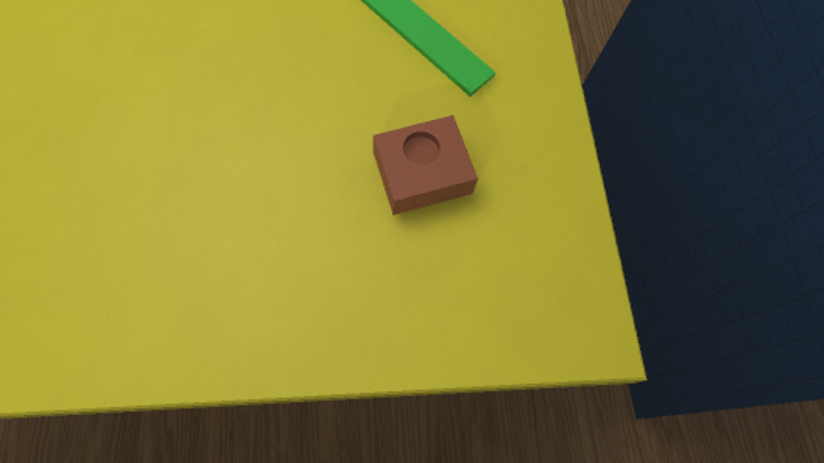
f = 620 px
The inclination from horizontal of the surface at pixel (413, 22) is 0 deg.
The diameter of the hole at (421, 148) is 3.2 centimeters.
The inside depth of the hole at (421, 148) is 0.9 centimeters.
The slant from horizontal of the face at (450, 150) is 0 deg.
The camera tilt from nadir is 19 deg.
